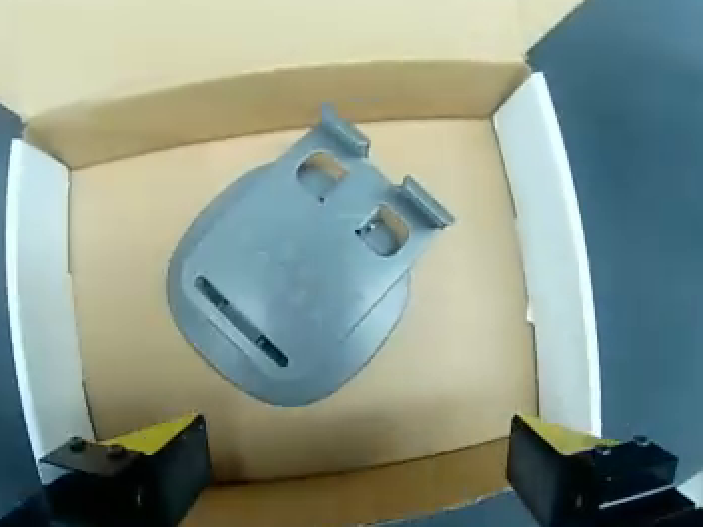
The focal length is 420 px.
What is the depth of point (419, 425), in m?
0.163
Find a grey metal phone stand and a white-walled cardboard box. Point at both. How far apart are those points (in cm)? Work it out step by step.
Grey metal phone stand: at (293, 285), depth ≈ 15.2 cm
White-walled cardboard box: at (37, 309), depth ≈ 12.5 cm
Difference across the image ≈ 9.8 cm
Depth difference = 15.2 − 12.5 = 2.7 cm
Distance = √(difference across the image² + depth difference²) = √(9.8² + 2.7²) = 10.2 cm
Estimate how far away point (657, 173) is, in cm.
18.6
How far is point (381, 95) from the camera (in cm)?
15.2
